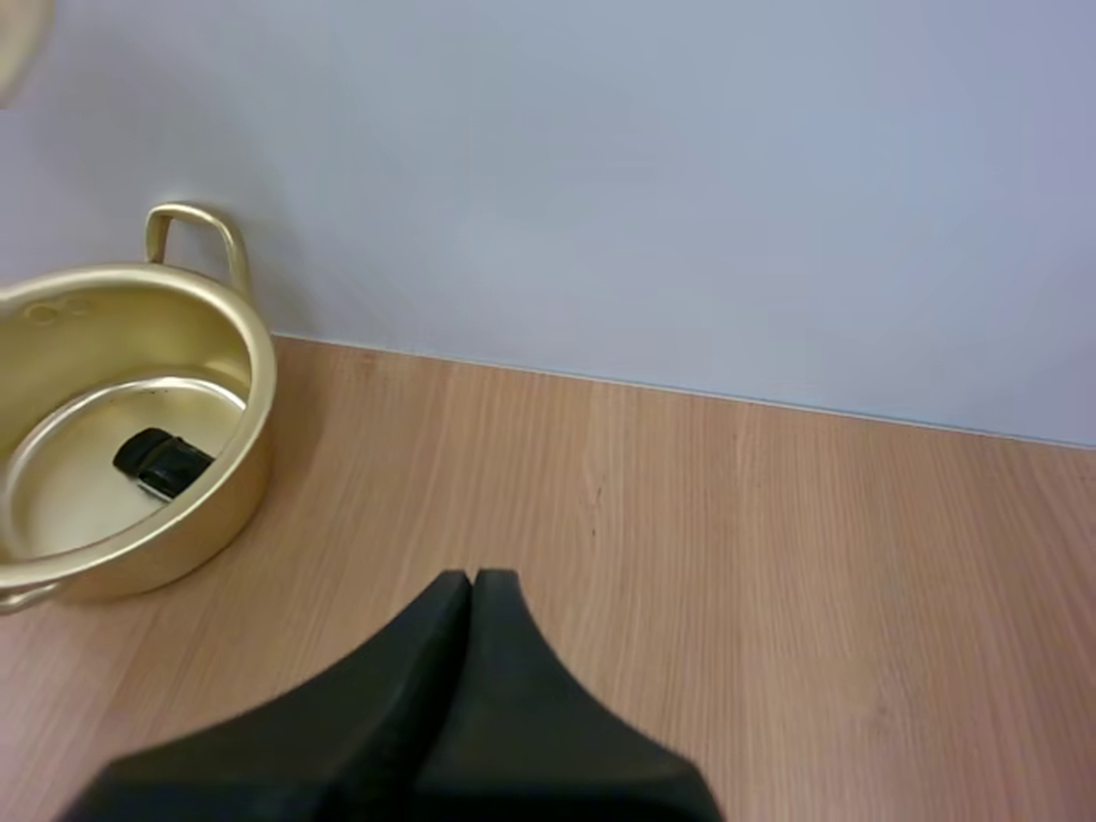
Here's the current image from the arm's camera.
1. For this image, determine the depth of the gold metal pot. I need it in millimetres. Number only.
337
